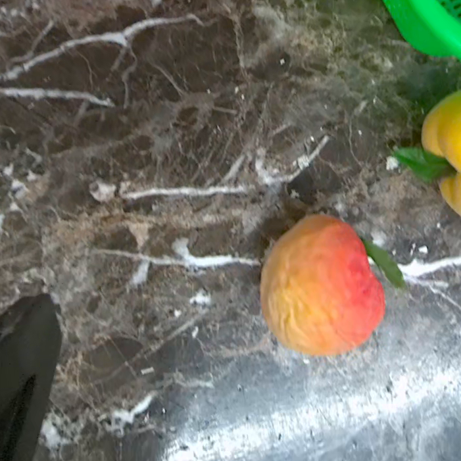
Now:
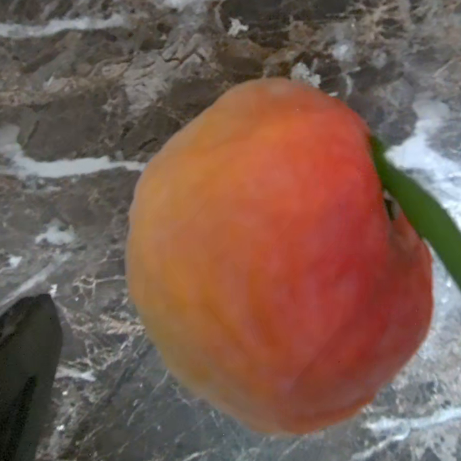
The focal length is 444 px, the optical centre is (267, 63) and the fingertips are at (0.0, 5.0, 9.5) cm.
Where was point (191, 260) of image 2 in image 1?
[294, 287]
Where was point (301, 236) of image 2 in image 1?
[340, 276]
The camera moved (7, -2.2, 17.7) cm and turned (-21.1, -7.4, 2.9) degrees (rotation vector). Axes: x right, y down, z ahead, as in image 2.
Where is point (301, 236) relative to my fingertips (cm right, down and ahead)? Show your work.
Match in image 1: (340, 276)
Lens distortion: small, but non-square pixels can throw off triangulation
Depth by eye ≈ 7.5 cm
Right of the camera ≈ 0.6 cm
Down from the camera ≈ 2.7 cm
Offset = (right, down, depth) - fingertips = (0.6, 2.7, 7.5) - (0.0, 5.0, 9.5) = (0.6, -2.3, -2.0) cm
Is that point where the fingertips would close? no
